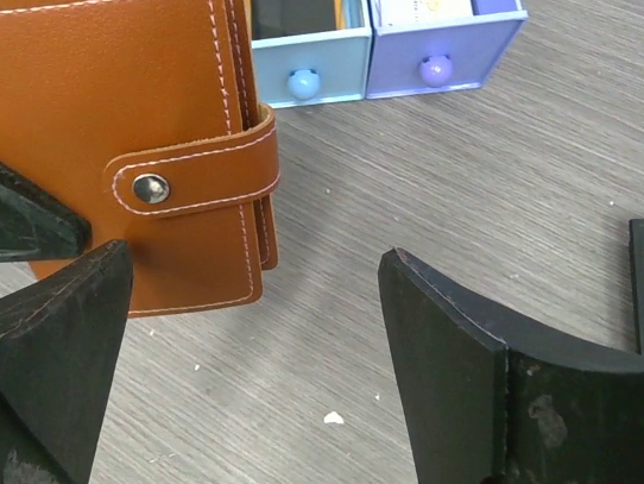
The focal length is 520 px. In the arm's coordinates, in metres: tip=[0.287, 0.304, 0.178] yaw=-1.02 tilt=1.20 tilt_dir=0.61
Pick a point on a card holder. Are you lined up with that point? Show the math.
Card holder: pixel (88, 50)
Spot straight below the gripper: (254, 259)
Gap right in the picture ≈ -0.030 m
Gap up in the picture ≈ 0.037 m
Picture right, in the arm's axes = (cos(yaw), sin(yaw)) = (cos(-1.02), sin(-1.02)) = (0.523, -0.852)
Picture up, in the arm's axes = (-sin(yaw), cos(yaw)) = (0.852, 0.523)
Move = gap right × picture right + gap up × picture up = -0.030 × (0.523, -0.852) + 0.037 × (0.852, 0.523) = (0.016, 0.045) m
New position = tip + move = (0.287, 0.304) + (0.016, 0.045) = (0.303, 0.349) m
Length of the move = √(0.016² + 0.045²) = 0.048 m
Lined up (within 0.02 m)? 0.048 ≥ 0.02, so no
